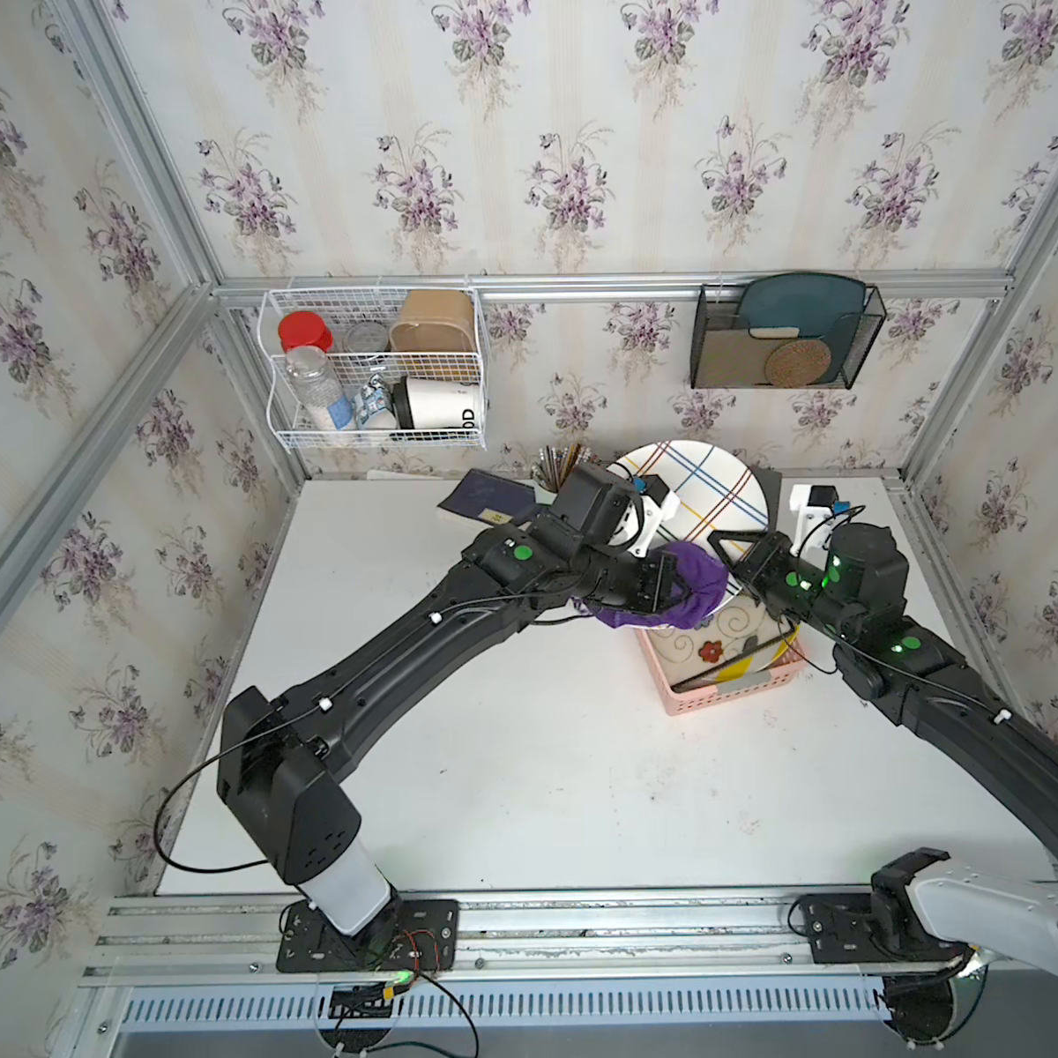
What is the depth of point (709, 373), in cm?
100.9
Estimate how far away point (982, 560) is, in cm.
109.4
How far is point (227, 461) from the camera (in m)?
1.044
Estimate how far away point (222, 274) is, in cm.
95.4
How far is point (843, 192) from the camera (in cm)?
89.7
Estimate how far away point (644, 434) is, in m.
1.212
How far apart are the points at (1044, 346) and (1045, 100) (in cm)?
31.5
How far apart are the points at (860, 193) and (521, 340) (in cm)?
54.3
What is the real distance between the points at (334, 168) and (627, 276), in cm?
42.9
